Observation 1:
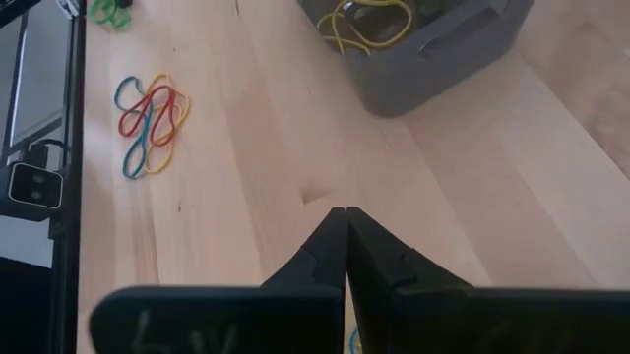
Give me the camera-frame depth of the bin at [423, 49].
Roughly 18.4 centimeters from the viewpoint.
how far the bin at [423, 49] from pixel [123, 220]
That's roughly 29.5 centimeters.
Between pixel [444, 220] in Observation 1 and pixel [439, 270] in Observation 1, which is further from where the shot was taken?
My answer is pixel [444, 220] in Observation 1.
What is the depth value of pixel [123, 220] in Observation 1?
Looks like 30.2 centimeters.
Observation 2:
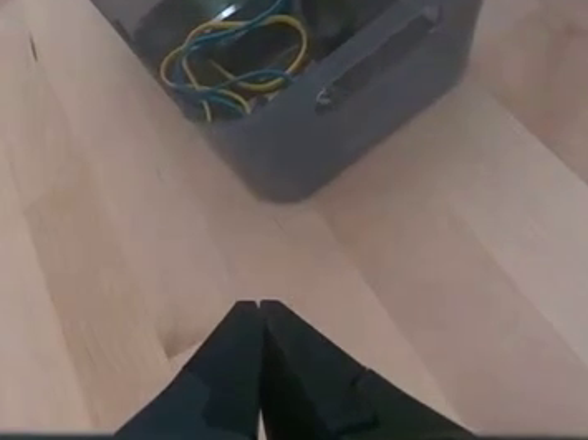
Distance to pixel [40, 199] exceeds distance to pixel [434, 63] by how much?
The gap is 6.1 centimeters.
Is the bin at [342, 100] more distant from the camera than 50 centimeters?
no
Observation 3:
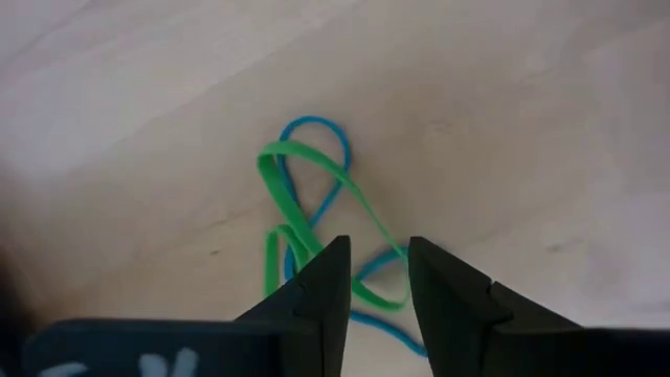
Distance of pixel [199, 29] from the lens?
Maybe 12.0 centimeters.
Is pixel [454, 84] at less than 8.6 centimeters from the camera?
no
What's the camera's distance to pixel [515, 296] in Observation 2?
It's 22.1 centimeters away.
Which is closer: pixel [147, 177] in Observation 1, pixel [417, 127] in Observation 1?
The nearer one is pixel [417, 127] in Observation 1.
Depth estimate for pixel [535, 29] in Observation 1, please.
Roughly 23.1 centimeters.
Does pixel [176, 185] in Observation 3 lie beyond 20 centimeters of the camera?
no
